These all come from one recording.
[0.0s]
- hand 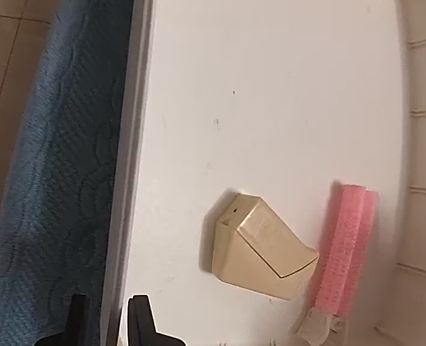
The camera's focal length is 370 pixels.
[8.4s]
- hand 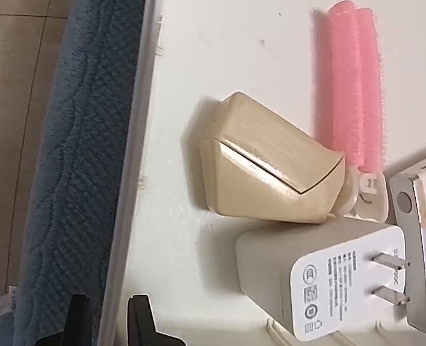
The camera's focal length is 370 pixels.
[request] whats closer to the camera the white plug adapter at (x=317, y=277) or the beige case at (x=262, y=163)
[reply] white plug adapter
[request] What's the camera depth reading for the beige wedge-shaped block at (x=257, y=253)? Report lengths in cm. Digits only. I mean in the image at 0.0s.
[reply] 19.2
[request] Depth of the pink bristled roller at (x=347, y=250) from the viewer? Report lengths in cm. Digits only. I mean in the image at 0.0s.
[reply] 22.2
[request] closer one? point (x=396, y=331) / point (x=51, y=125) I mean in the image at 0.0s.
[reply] point (x=51, y=125)
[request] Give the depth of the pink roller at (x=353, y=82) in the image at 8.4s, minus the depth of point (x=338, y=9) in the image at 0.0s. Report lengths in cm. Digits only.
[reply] -5.8
